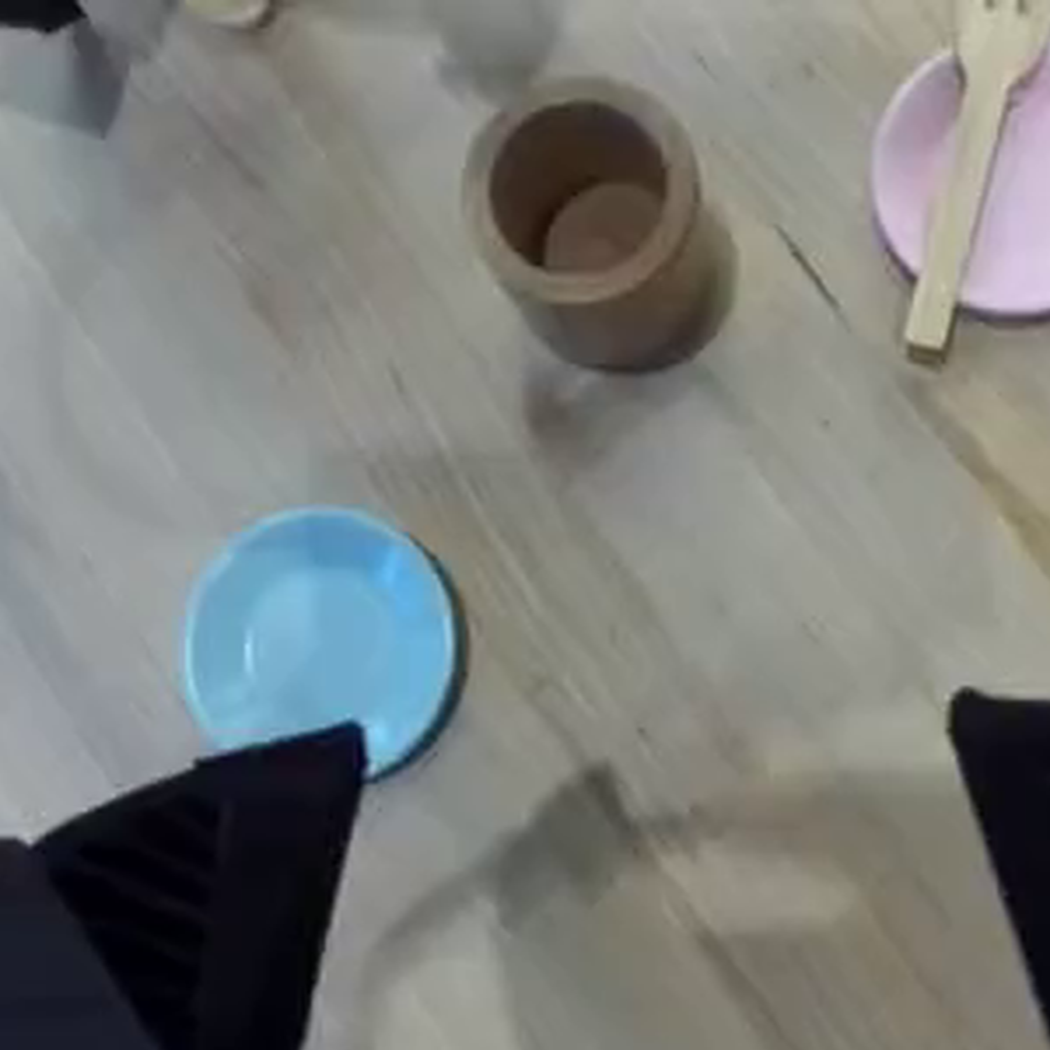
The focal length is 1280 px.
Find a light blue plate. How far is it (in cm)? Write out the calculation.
Pixel: (320, 638)
Edges: (188, 611), (464, 662)
Size in pixels = √((464 − 188)² + (662 − 611)²) = 281 px
Actual size ≈ 8.2 cm
Distance from the camera = focal length × actual size ÷ size in pixels = 1280 × 8.2 ÷ 281 = 37.4 cm
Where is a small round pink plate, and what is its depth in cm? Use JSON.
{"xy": [1023, 173], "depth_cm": 35.1}
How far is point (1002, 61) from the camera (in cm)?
34.2
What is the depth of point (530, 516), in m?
0.364
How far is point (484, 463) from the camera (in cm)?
36.7
